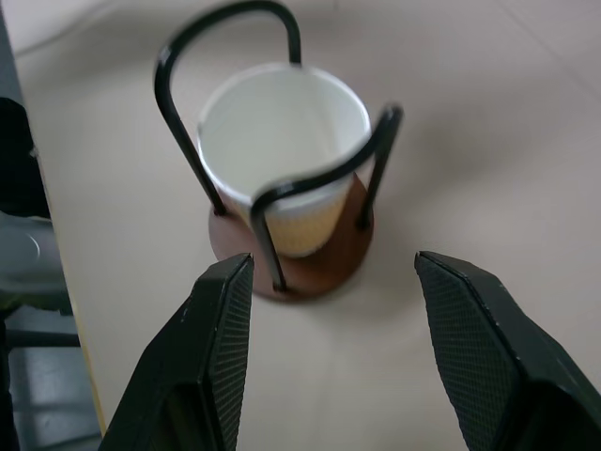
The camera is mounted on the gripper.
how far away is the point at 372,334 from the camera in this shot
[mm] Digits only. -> 214
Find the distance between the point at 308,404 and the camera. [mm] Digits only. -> 199
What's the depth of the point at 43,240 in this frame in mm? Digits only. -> 403
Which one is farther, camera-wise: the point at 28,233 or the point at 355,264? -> point at 28,233
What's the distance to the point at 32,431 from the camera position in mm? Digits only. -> 935
